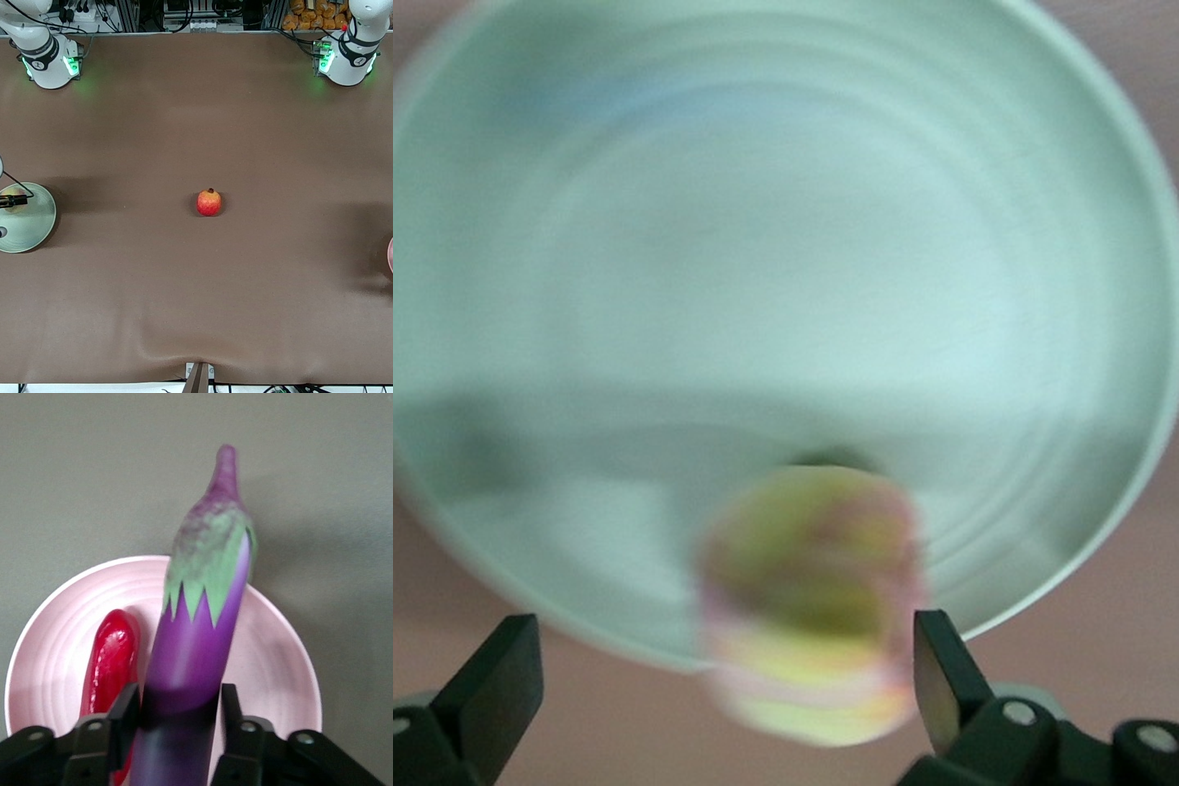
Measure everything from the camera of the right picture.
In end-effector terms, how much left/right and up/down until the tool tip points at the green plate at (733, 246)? right by 0.1 inches, up by 3.9 inches
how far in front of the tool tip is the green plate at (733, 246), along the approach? 0.7 inches
